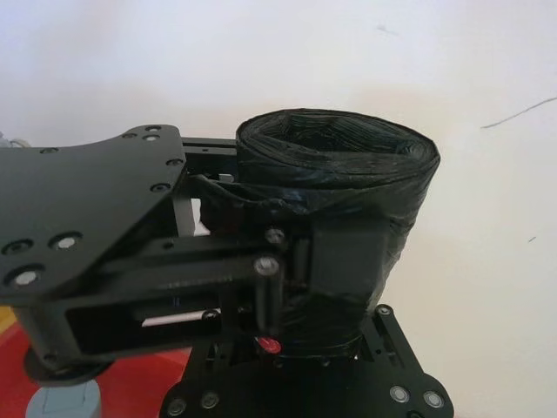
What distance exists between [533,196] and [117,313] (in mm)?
239

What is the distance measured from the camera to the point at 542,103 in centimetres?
18.5

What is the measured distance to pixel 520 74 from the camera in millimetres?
181

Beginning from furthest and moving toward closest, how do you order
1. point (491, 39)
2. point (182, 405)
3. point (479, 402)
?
1. point (479, 402)
2. point (491, 39)
3. point (182, 405)

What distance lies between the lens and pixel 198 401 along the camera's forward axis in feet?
0.323

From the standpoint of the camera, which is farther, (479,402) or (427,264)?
(479,402)

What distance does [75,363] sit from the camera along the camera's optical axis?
75 mm

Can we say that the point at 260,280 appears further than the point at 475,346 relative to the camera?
No

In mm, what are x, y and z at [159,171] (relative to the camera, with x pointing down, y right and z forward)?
(-11, -36, 101)

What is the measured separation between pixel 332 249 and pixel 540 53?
0.581 feet

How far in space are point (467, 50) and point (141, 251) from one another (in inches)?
7.62

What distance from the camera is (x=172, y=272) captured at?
0.075m

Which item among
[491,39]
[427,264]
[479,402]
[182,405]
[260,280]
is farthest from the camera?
[479,402]

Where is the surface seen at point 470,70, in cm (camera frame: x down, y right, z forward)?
(-7.6, 10.4, 18.6)

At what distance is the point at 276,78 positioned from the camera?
0.721 ft

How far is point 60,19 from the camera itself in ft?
0.792

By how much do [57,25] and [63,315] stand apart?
0.262 m

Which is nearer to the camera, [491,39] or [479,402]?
[491,39]

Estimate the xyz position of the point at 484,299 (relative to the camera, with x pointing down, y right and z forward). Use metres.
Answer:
(0.068, 0.155, 0.257)

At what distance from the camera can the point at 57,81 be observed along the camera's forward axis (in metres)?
0.266

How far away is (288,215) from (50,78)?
27.8 cm

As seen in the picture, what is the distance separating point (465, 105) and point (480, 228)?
8.7 cm

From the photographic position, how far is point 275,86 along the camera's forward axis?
0.222 m
